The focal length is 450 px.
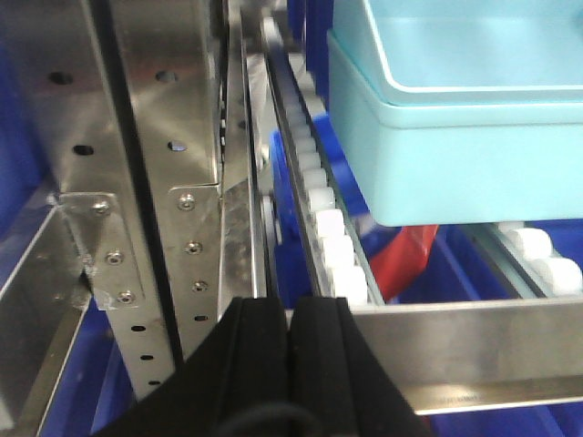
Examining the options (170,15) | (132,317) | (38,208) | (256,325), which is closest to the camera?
(256,325)

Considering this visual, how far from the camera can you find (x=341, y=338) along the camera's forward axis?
90 mm

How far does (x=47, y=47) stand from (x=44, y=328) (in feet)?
0.563

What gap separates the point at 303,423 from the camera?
0.226 feet

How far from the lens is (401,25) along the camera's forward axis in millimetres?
491

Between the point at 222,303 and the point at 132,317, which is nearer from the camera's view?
the point at 222,303

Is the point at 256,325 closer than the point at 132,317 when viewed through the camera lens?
Yes

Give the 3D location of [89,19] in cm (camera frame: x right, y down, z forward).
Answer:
(-9.9, -9.4, 23.5)

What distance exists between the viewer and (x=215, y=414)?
6.8 centimetres

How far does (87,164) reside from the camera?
0.294 meters

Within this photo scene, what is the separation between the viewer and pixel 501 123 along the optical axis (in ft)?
0.996

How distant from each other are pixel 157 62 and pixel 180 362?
317 millimetres

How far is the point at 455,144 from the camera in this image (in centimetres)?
31.2

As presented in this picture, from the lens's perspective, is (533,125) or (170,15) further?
(533,125)

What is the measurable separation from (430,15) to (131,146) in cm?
36.9

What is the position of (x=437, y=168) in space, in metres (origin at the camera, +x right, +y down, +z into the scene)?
(0.112, -0.022, 0.323)

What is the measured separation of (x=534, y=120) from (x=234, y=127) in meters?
0.256

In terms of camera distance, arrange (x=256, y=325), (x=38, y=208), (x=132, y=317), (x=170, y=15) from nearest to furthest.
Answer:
1. (x=256, y=325)
2. (x=170, y=15)
3. (x=38, y=208)
4. (x=132, y=317)

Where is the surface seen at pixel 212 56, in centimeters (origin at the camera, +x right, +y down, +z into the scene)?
(-4.1, -8.5, 27.0)

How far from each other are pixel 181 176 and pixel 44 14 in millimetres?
127

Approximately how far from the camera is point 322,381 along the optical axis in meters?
0.077

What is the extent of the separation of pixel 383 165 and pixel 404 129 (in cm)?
3.3

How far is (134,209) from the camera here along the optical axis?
32.1 cm
